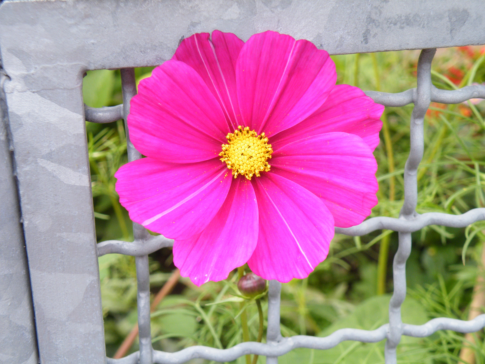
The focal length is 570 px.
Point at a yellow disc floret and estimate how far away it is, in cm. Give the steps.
Location: (246, 152)
Opposite edges: (226, 135), (268, 170)
Size in the image = sqrt((268 - 226)^2 + (170 - 135)^2) = 55 px
Physical size ≈ 1.6 cm
Depth = focal length * physical size / size in the image = 570 * 1.6 / 55 = 16.6 cm
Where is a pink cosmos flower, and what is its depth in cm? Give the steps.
Location: (249, 155)
Opposite edges: (117, 172), (377, 141)
Size in the image = sqrt((377 - 117)^2 + (172 - 141)^2) = 262 px
Physical size ≈ 7.7 cm
Depth = focal length * physical size / size in the image = 570 * 7.7 / 262 = 16.8 cm
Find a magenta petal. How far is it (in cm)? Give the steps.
Location: (172, 194)
Opposite edges: (118, 193), (226, 195)
Size in the image = sqrt((226 - 118)^2 + (195 - 193)^2) = 108 px
Physical size ≈ 3.1 cm
Depth = focal length * physical size / size in the image = 570 * 3.1 / 108 = 16.4 cm
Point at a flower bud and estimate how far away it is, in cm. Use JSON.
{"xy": [252, 285], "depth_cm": 18.8}
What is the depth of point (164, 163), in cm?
16.7
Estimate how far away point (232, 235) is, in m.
0.168
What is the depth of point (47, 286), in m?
0.180
